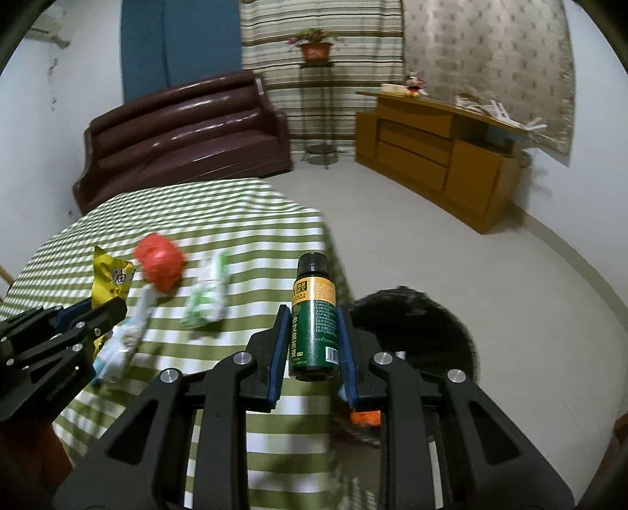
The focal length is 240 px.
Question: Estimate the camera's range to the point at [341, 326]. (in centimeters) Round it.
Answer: 10 centimeters

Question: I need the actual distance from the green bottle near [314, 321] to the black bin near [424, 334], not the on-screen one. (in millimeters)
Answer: 297 millimeters

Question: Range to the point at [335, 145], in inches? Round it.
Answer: 85 inches

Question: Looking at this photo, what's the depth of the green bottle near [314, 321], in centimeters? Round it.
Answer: 11 centimeters

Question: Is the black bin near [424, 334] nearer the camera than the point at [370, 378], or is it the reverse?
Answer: the point at [370, 378]

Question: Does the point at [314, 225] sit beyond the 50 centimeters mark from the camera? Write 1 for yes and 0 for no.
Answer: 0

